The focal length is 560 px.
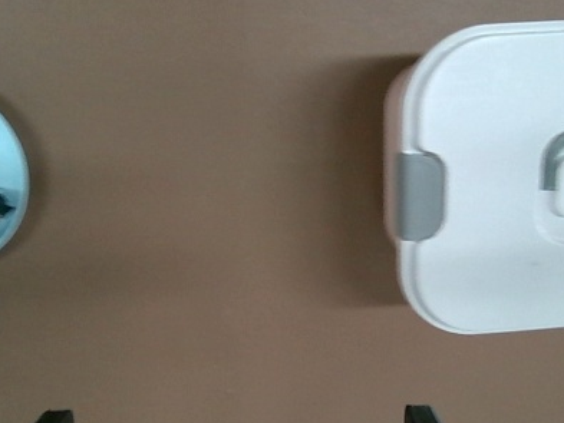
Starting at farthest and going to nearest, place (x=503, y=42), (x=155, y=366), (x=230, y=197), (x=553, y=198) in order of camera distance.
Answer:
1. (x=155, y=366)
2. (x=230, y=197)
3. (x=553, y=198)
4. (x=503, y=42)

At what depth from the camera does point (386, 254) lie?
580 millimetres

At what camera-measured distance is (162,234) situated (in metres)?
0.550

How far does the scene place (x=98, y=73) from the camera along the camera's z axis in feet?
1.661

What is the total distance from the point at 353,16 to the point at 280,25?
69mm

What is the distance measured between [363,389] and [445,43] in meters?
0.388

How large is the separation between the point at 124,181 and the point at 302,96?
189mm

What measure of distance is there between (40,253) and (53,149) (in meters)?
0.104

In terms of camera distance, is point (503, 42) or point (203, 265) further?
point (203, 265)

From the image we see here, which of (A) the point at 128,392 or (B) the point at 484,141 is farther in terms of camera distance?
(A) the point at 128,392

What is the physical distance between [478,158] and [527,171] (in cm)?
4.1

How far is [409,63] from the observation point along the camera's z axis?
0.534m

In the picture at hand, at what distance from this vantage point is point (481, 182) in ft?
1.365

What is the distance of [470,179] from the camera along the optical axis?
414mm

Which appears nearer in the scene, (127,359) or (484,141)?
(484,141)

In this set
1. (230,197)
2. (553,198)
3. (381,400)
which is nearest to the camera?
(553,198)

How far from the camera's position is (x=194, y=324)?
0.576 metres

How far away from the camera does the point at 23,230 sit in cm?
53.4

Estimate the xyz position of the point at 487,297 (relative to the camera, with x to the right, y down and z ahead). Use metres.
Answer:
(0.162, 0.068, 0.441)

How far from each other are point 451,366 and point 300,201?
0.257 meters

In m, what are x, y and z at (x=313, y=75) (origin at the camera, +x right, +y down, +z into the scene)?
(0.030, -0.129, 0.527)

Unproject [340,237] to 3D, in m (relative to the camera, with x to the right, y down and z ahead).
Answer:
(0.060, 0.026, 0.570)

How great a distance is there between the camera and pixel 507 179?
0.417m
